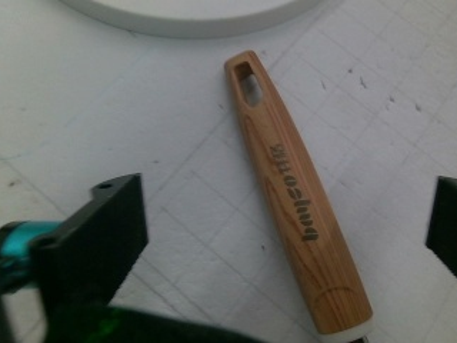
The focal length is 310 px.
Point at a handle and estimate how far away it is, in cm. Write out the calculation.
Pixel: (289, 193)
Edges: (268, 209), (323, 187)
Span in pixels = sqrt((323 - 268)^2 + (209 - 187)^2) = 59 px
True span: about 2.2 cm
Depth = focal length * true span / span in pixels = 310 * 2.2 / 59 = 11.6 cm
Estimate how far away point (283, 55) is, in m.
0.153
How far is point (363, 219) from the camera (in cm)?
13.6
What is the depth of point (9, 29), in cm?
14.2
